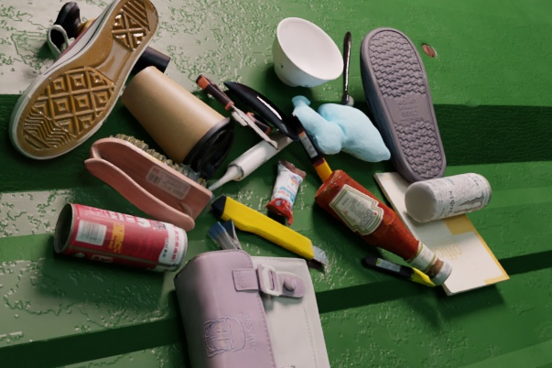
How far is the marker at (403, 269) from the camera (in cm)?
113.7
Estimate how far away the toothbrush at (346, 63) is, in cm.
136.7
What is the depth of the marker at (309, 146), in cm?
116.0
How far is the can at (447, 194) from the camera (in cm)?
123.5
